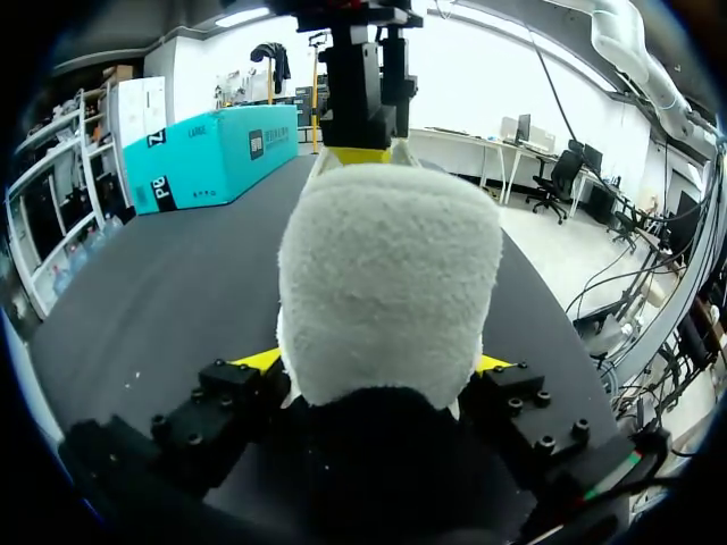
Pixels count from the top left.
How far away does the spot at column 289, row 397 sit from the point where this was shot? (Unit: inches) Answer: approx. 3.5 inches
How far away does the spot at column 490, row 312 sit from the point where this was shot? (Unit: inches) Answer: approx. 6.6 inches
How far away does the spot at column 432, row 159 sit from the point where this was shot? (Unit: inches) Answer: approx. 114.9 inches
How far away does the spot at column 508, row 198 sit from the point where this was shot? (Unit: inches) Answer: approx. 99.0 inches
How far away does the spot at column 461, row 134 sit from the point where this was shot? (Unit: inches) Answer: approx. 87.7 inches
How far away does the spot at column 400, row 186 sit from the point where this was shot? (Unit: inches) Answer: approx. 2.1 inches
